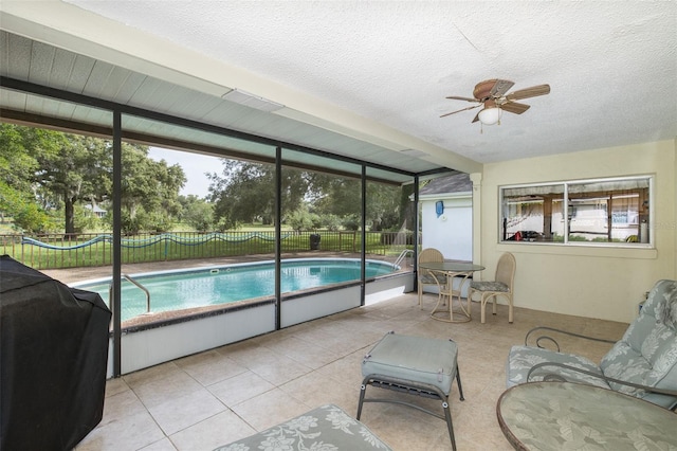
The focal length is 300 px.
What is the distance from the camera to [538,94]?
7.36ft

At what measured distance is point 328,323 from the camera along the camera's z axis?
4.47 m

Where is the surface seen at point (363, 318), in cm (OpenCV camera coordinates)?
(40, 149, 475)

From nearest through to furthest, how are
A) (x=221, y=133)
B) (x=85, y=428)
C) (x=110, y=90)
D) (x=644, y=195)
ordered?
(x=85, y=428) < (x=110, y=90) < (x=221, y=133) < (x=644, y=195)

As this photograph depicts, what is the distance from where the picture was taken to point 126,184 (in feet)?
11.1

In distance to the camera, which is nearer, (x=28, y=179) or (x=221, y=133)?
(x=28, y=179)

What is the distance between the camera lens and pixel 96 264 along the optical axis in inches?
125

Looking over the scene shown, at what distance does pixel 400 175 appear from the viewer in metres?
6.49

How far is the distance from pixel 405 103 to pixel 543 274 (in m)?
4.21

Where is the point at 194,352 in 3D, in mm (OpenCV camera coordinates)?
(-1634, 1431, 3344)

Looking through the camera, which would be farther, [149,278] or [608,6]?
[149,278]

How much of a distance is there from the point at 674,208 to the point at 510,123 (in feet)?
9.35

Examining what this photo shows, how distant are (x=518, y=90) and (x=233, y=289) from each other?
559cm

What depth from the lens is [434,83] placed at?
2520 millimetres

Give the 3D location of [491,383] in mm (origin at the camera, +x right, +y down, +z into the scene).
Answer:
(1414, 1463, 2732)

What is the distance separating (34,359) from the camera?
1595 millimetres

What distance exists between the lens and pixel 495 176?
18.6 ft

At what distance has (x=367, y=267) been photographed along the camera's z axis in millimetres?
5977

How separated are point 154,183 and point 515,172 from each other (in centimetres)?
593

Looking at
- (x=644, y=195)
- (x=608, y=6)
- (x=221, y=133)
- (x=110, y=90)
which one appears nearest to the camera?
(x=608, y=6)

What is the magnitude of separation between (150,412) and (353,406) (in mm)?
1586

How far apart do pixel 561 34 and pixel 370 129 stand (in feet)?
6.22
